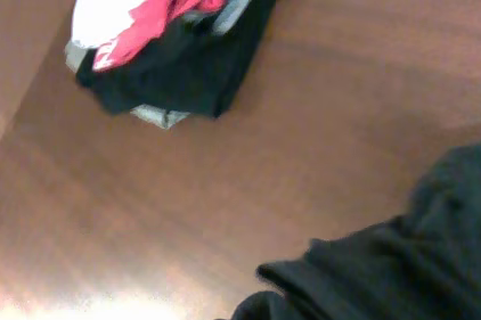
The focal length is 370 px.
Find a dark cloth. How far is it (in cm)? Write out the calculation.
Position in the image: (185, 73)
Opposite edges: (171, 21), (193, 112)
Size in the image = √((193 − 171)² + (112 − 21)²) = 94 px
True size ≈ 10.2 cm
Depth = focal length × true size ÷ size in the image = 370 × 10.2 ÷ 94 = 40.1 cm
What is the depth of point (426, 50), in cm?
32.7
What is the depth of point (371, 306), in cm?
29.8
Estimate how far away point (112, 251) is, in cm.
46.0
